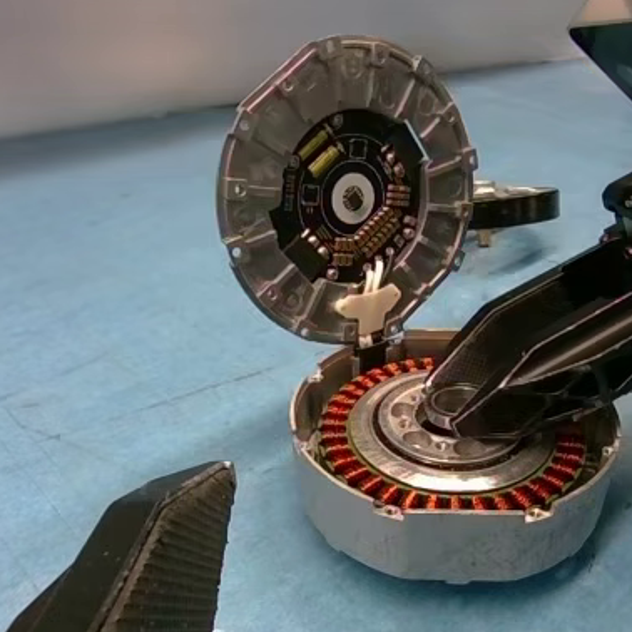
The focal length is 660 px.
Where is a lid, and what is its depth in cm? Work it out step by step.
Pixel: (350, 163)
Opposite edges: (346, 37), (346, 341)
Size in the image = 341 - 37 = 304 px
Actual size ≈ 8.8 cm
Depth = focal length × actual size / size in the image = 660 × 8.8 / 304 = 19.1 cm
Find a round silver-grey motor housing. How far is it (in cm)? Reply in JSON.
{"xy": [457, 547], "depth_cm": 16.0}
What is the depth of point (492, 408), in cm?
17.6
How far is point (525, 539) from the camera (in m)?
0.160
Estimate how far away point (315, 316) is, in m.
0.207
